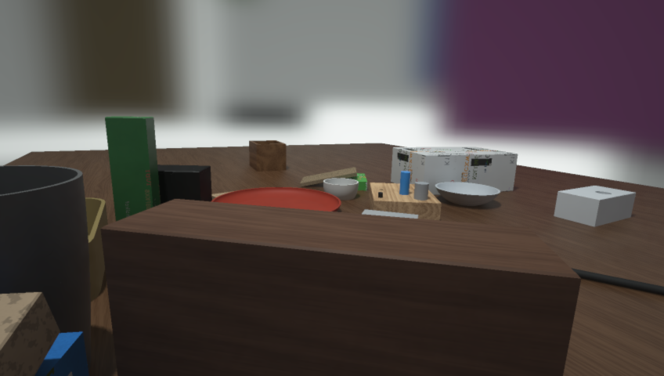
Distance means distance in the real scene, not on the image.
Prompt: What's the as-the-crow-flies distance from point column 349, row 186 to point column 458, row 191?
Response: around 17.8 cm

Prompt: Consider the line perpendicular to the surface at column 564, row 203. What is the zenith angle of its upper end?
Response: around 90°

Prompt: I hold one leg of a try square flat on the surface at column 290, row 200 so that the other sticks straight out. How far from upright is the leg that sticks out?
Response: around 2°

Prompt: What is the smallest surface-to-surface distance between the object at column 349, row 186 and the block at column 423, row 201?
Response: around 1.8 cm

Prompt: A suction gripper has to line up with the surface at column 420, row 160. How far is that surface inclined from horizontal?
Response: around 90°

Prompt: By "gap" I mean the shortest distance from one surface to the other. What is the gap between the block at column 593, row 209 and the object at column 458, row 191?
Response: around 6.8 cm

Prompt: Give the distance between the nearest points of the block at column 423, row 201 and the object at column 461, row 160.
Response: around 4.0 cm

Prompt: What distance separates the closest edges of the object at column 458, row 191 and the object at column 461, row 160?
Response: around 0.4 cm

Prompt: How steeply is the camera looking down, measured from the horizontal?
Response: around 12°

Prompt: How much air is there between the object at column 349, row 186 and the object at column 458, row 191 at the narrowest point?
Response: around 11.4 cm

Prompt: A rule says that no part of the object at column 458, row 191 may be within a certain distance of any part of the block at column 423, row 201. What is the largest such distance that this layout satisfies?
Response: around 2.0 cm

